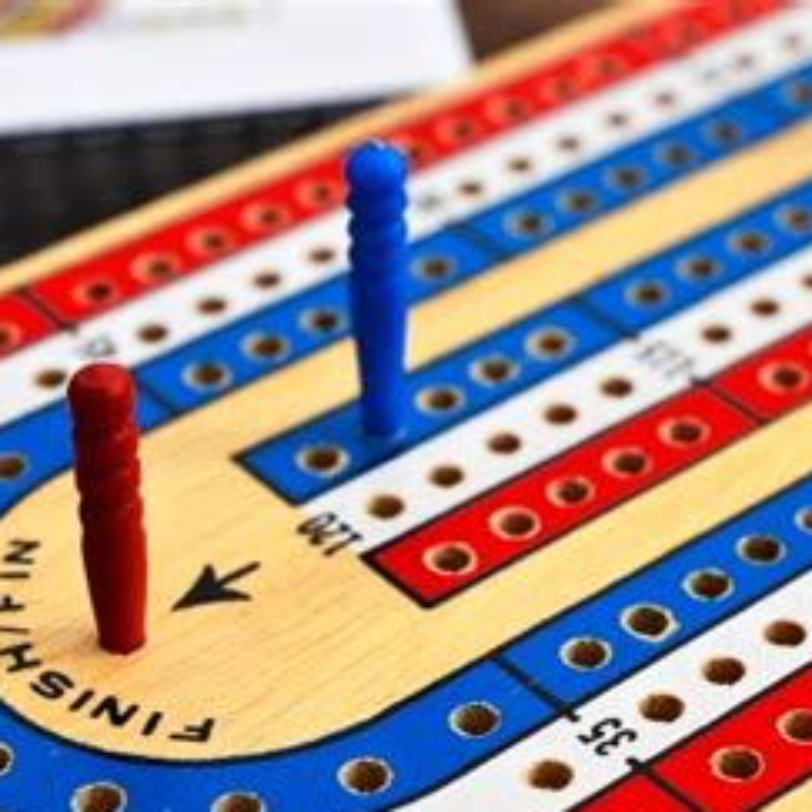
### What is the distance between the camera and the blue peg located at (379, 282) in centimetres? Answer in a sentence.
Seen from the camera, the blue peg located at (379, 282) lies at a depth of 42.7 cm.

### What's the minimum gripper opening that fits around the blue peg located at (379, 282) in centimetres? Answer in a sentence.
The blue peg located at (379, 282) is roughly 0.6 cm across.

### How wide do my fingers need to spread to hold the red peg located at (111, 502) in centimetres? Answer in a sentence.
The span of the red peg located at (111, 502) from edge to edge is 0.6 cm.

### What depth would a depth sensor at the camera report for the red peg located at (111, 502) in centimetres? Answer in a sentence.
From the viewpoint of this photo, the red peg located at (111, 502) is 39.4 cm away.

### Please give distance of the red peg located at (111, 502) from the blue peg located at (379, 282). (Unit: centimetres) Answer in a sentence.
The red peg located at (111, 502) and the blue peg located at (379, 282) sit about 4.6 cm from each other.

